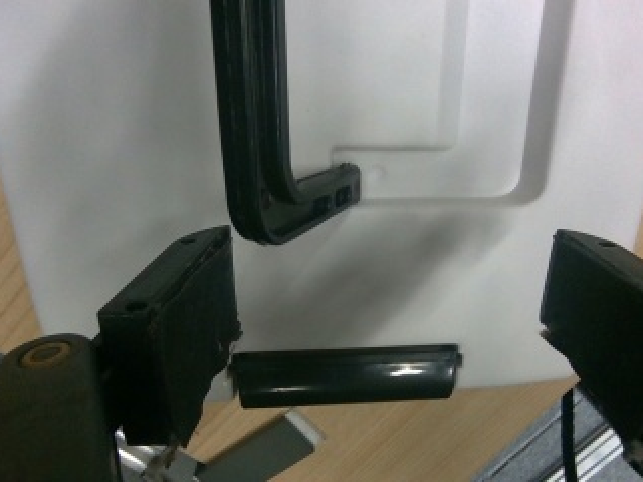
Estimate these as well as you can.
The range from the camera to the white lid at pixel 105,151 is 11.3 cm.
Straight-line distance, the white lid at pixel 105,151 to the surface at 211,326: 5.8 cm.
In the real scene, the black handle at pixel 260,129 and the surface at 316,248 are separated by 5.5 cm, point to point.
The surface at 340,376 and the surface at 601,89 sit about 11.0 cm from each other.
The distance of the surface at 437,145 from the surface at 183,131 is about 6.6 cm.
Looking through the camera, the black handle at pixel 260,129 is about 7.4 cm away.
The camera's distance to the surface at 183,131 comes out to 11.1 cm.
